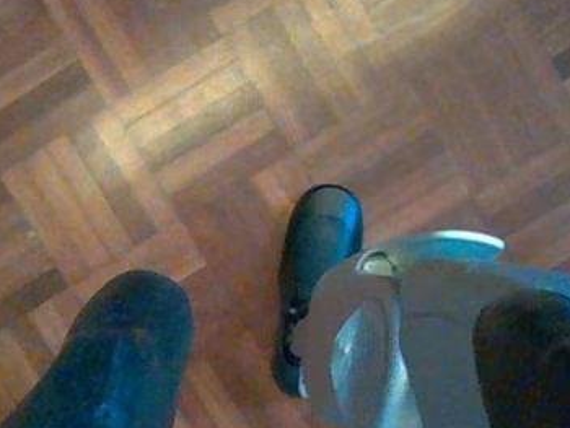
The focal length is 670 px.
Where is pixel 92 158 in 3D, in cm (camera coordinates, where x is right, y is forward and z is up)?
(-18.5, 64.0, 5.2)

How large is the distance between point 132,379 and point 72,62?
0.619m

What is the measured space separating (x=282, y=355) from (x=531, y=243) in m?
0.269

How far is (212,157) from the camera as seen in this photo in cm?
63.9

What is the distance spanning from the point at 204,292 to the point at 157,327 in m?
0.566

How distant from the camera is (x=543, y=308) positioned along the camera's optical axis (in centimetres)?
9.0

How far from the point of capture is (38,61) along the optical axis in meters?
0.638

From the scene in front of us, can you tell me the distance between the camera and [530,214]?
2.111ft

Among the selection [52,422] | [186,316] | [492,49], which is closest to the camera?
[52,422]

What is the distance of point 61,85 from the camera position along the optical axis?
25.14 inches

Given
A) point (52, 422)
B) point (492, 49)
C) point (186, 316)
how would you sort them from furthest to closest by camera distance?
point (492, 49)
point (186, 316)
point (52, 422)

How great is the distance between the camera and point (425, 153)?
0.640m

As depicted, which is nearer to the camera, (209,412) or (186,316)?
(186,316)

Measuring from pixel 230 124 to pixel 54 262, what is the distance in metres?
0.218

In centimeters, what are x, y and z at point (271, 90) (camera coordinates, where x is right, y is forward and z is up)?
(-1.3, 63.7, 11.6)

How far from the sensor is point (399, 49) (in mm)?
635

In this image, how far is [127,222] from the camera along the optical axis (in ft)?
2.104

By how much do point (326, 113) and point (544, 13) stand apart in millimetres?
227

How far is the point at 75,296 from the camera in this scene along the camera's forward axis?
64.2cm

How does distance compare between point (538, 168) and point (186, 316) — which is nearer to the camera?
point (186, 316)

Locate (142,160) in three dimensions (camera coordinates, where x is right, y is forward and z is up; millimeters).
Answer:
(-136, 639, 50)

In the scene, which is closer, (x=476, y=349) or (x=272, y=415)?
(x=476, y=349)

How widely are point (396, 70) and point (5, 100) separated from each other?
1.223ft
